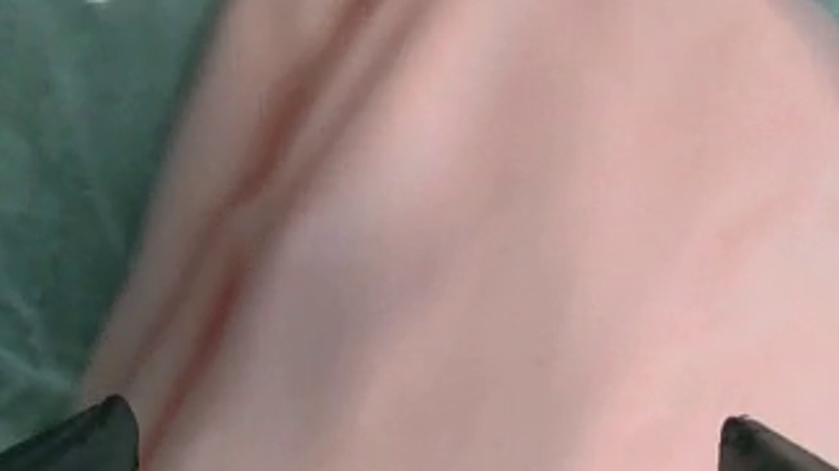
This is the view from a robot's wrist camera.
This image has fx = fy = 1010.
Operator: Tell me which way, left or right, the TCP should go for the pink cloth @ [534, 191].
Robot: The answer is right.
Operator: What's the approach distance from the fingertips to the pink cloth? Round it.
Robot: The pink cloth is 6 centimetres ahead.
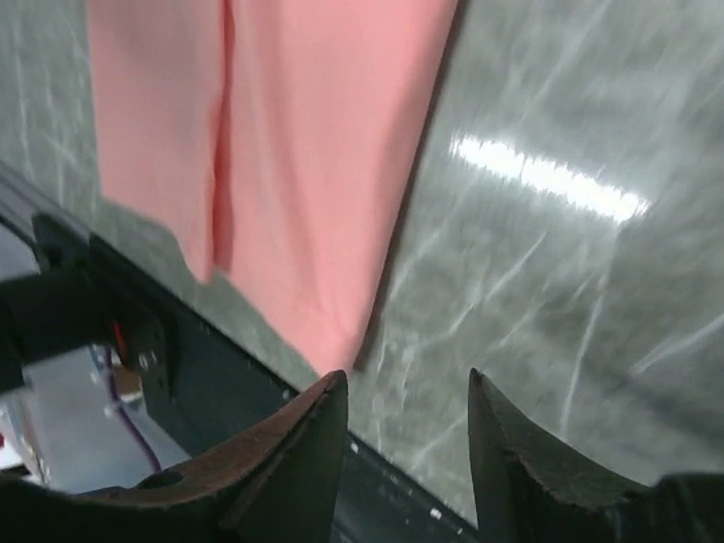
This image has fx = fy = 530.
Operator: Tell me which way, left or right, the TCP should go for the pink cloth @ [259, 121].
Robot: The answer is left.
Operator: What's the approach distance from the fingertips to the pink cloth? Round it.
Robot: The pink cloth is 13 centimetres ahead.
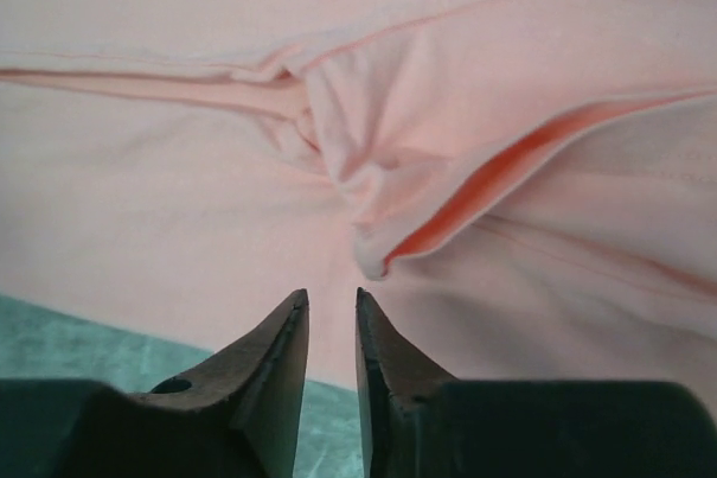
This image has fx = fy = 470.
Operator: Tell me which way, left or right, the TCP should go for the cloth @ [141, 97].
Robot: The answer is left.
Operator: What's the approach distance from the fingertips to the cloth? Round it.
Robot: The cloth is 11 centimetres ahead.
